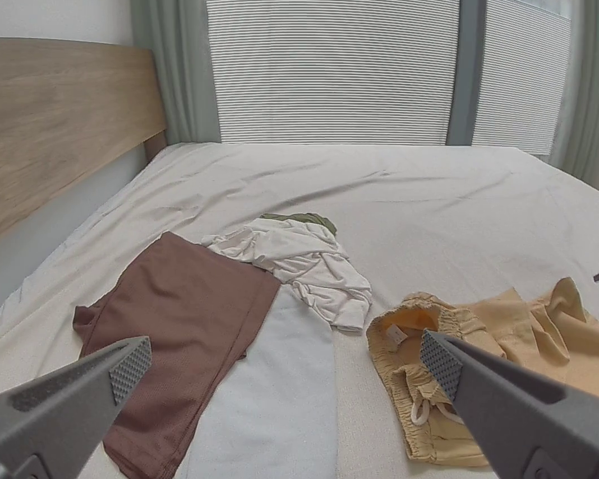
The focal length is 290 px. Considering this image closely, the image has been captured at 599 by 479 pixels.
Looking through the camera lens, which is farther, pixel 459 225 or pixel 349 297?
pixel 459 225

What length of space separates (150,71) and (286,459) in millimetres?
1394

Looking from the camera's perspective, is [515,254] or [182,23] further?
[182,23]

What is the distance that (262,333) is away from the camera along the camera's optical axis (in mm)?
401

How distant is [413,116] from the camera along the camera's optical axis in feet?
4.805

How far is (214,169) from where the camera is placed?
988 mm

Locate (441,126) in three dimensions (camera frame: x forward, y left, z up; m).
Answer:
(1.513, -0.834, 0.629)

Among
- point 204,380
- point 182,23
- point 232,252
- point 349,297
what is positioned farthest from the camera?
point 182,23

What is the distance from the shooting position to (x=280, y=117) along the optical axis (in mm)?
1400

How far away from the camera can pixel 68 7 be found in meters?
0.538

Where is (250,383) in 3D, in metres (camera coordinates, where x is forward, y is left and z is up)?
(0.336, 0.056, -0.176)

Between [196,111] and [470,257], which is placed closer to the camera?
[470,257]

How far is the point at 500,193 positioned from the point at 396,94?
82.8 centimetres

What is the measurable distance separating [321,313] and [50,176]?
0.680 metres

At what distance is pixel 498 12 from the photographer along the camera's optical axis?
1.083 m

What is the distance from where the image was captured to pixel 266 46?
3.986 ft

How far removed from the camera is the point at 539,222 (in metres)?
0.701

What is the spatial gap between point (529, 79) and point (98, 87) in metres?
2.127

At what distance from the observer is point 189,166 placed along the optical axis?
3.326 feet

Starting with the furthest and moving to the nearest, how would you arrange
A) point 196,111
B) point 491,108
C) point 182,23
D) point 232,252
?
point 491,108 → point 196,111 → point 182,23 → point 232,252

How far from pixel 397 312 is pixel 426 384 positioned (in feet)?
0.326

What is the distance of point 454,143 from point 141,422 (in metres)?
1.811

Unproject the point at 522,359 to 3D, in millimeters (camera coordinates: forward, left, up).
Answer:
(291, -264, -152)
